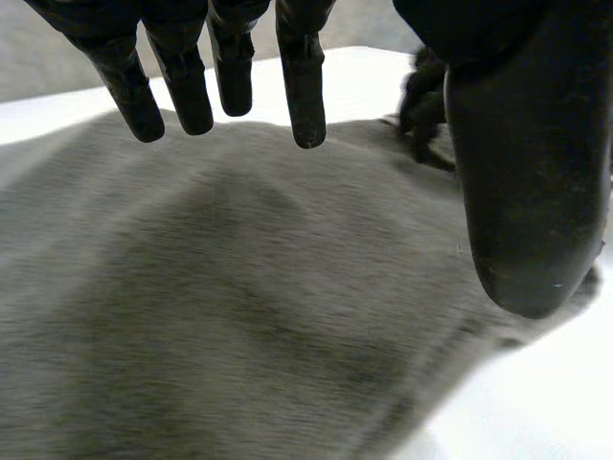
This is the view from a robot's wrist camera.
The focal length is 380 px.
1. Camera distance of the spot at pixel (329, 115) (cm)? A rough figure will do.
46 cm
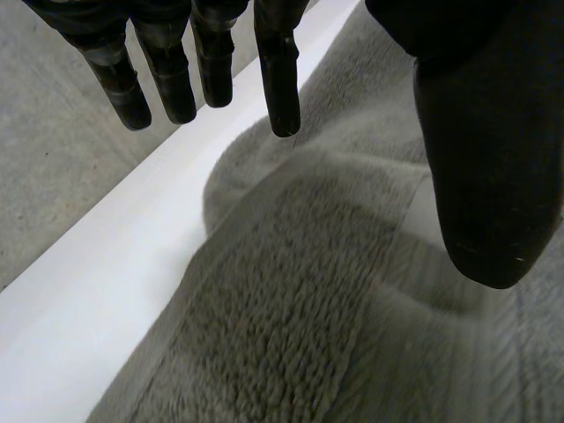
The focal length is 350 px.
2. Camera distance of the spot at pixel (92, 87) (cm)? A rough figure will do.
47 cm
